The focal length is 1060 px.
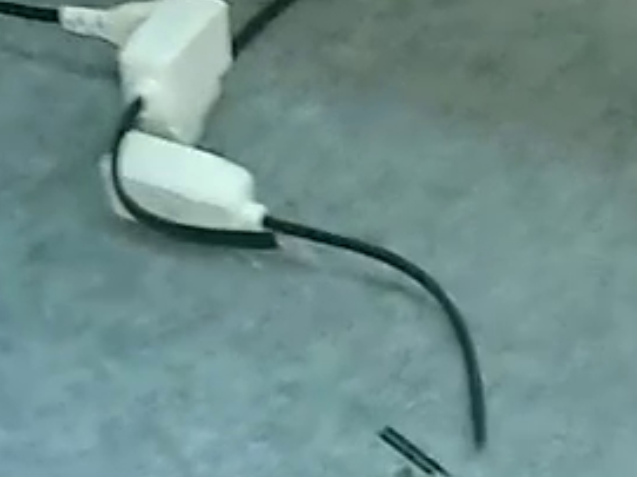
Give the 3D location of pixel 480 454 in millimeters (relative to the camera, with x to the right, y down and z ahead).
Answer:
(55, 75, 361)

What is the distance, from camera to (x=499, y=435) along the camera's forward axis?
0.364m

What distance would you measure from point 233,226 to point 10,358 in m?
0.088

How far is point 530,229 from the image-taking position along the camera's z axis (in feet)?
1.324

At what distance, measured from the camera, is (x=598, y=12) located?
45.4cm

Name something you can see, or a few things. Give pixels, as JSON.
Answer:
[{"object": "thin black cord", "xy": [400, 445]}]

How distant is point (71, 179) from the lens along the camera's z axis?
421mm

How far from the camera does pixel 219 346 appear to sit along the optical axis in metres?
0.385

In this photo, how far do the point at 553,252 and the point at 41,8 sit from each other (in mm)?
226

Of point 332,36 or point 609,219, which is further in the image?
point 332,36

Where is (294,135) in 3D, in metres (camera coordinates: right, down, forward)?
(-0.009, -0.041, 0.428)

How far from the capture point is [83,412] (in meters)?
0.376

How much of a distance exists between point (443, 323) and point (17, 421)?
14.8 cm

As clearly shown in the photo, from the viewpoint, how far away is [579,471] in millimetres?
357

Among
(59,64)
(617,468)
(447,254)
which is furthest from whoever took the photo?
(59,64)

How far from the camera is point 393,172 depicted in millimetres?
419

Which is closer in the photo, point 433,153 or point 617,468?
point 617,468

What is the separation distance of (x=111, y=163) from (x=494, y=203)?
5.53 inches
